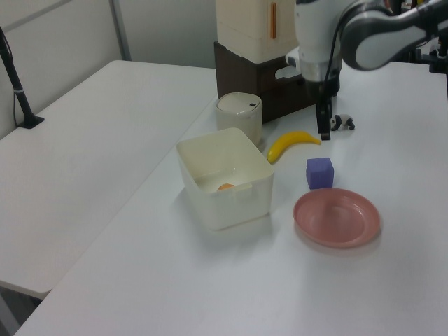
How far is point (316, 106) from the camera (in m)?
0.986
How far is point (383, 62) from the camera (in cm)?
77.6
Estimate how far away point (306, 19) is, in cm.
81.6
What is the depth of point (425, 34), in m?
0.748
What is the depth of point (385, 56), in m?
0.763
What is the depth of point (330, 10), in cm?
80.4
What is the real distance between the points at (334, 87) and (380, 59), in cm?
17.5
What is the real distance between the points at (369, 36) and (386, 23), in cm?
3.6
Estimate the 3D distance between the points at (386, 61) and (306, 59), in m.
0.168
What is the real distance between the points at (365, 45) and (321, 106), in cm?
22.8
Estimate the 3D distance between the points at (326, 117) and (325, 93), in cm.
5.4
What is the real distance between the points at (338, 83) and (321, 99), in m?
0.050
